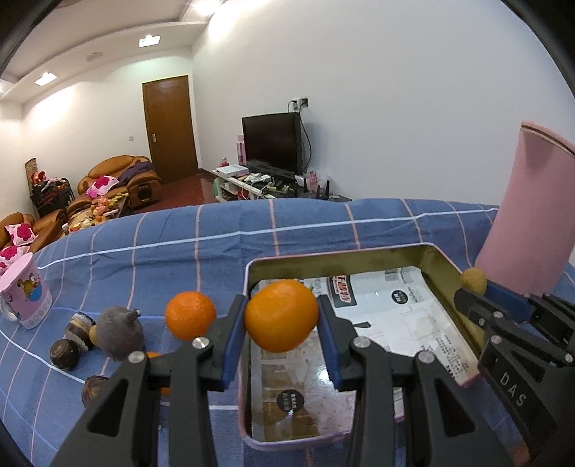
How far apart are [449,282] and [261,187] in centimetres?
146.3

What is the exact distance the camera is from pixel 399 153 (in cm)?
93.2

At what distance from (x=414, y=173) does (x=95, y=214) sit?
2.282 meters

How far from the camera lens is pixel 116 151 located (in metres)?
2.811

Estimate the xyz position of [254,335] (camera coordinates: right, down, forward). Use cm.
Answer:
(-1.2, 4.2, 9.7)

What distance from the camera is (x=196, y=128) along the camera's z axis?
3.533 m

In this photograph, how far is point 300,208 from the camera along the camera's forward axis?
254mm

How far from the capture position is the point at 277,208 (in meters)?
0.254

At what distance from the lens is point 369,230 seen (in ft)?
0.783

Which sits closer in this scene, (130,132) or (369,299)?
(369,299)

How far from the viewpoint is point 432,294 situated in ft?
0.644

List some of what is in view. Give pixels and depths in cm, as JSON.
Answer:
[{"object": "blue checked cloth", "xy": [180, 252], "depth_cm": 23.3}, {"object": "orange", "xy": [281, 315], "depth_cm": 9.6}, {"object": "tin", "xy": [446, 262], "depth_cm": 17.8}]

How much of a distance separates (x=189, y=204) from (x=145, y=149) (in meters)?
1.790

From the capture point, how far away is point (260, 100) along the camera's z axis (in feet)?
5.643

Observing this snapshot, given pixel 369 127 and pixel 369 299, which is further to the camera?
pixel 369 127

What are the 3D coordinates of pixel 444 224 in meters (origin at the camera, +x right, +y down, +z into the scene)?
(0.223, -0.029, 0.239)

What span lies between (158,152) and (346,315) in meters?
4.282

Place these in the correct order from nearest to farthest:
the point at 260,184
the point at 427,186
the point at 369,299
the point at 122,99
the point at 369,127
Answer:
the point at 369,299
the point at 427,186
the point at 369,127
the point at 260,184
the point at 122,99
